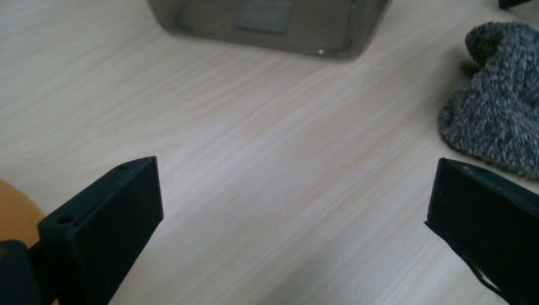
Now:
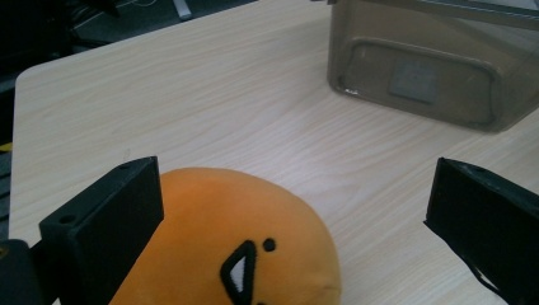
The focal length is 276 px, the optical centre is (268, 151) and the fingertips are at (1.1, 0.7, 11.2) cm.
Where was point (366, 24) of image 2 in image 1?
out of view
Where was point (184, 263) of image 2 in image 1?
out of view
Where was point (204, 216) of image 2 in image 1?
out of view
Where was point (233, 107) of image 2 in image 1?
[27, 65]
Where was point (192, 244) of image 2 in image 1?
out of view
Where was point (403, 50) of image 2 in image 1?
out of view
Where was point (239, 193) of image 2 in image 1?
out of view
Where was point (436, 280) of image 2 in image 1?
[259, 249]
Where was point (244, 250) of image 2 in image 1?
out of view
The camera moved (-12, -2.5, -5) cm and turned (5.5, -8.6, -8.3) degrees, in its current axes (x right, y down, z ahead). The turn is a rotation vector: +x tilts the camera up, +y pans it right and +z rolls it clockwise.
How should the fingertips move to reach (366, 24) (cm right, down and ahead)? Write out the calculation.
Same point in image 1: out of view, so can't triangulate
Depth ≈ 25.7 cm
Right of the camera ≈ 9.3 cm
Down from the camera ≈ -11.9 cm
Offset = (right, down, depth) - fingertips = (9.3, -11.9, 25.7) - (1.1, 0.7, 11.2) = (8.2, -12.6, 14.5) cm
Between the fingers? no
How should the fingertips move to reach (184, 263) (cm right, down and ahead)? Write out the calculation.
Same point in image 1: out of view, so can't triangulate
Depth ≈ 12.3 cm
Right of the camera = (x - centre x) · depth / focal length = (184 - 268) · 12.3 / 276 = -3.7 cm
Down from the camera = (y - centre y) · depth / focal length = (263 - 151) · 12.3 / 276 = 5.0 cm
Offset = (right, down, depth) - fingertips = (-3.7, 5.0, 12.3) - (1.1, 0.7, 11.2) = (-4.8, 4.3, 1.1) cm
Between the fingers? no
